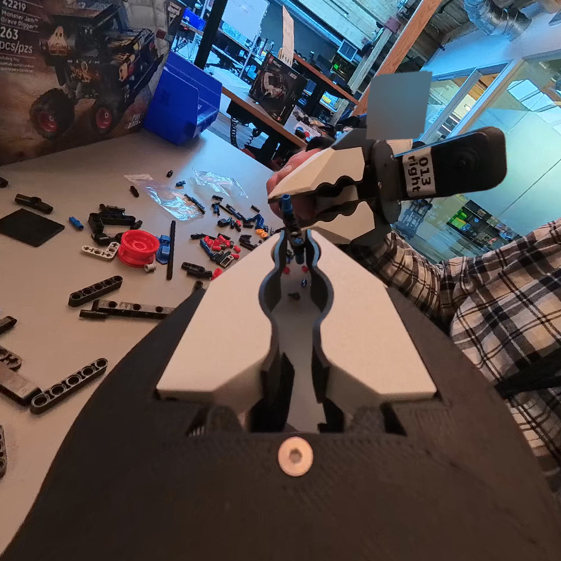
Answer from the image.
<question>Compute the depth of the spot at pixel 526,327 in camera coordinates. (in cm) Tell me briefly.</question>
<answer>The spot at pixel 526,327 sits about 27.7cm away.</answer>
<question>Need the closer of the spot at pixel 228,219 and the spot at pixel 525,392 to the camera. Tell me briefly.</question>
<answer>The nearer one is the spot at pixel 525,392.</answer>
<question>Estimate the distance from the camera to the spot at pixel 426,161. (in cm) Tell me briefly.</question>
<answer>Maybe 22.4cm.</answer>
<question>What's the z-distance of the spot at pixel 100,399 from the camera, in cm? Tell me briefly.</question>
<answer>Its depth is about 6.6cm.</answer>
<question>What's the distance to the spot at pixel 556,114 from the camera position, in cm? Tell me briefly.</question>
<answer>Close to 284.2cm.</answer>
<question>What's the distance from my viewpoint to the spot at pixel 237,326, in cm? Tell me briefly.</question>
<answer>The depth is 8.2cm.</answer>
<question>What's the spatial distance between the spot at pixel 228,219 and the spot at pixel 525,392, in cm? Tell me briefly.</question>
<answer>Estimated: 38.0cm.</answer>
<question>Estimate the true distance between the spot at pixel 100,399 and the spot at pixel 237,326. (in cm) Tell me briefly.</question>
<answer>Roughly 3.4cm.</answer>
